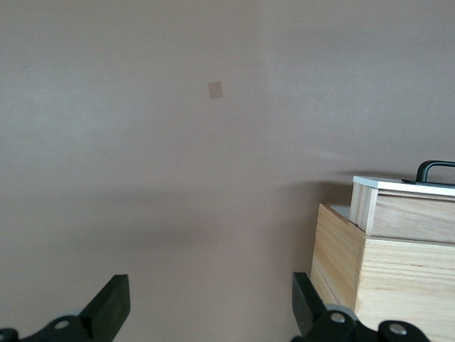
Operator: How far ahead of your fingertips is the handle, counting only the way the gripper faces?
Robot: 20.9 cm
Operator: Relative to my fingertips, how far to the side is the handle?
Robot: 27.0 cm right
